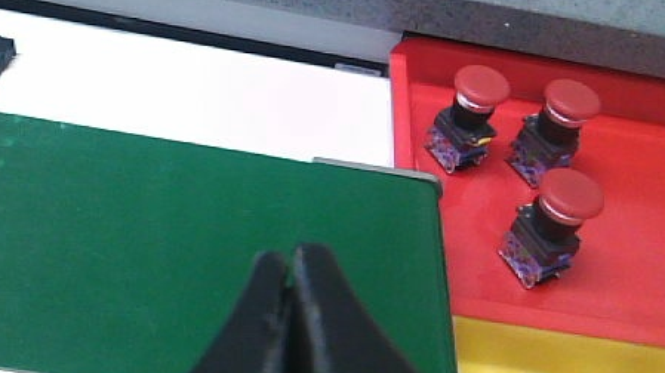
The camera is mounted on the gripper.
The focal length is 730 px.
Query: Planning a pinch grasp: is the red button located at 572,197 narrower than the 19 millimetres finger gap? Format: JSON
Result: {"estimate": false}
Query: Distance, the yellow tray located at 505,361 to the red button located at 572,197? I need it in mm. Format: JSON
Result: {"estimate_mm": 103}
